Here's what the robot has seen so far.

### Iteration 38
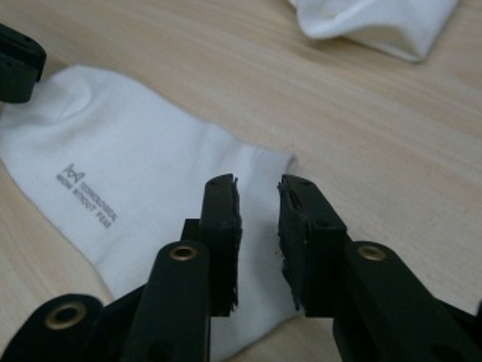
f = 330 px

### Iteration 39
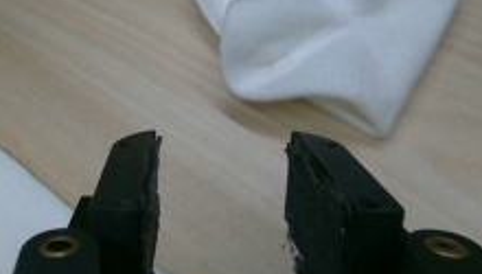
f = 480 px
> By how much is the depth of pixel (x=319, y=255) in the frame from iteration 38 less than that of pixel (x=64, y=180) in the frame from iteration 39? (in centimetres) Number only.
10.2
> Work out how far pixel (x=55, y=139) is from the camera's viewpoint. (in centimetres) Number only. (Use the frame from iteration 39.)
18.4
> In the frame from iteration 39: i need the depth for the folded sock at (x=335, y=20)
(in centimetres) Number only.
19.1
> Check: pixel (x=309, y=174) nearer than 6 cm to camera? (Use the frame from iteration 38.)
no
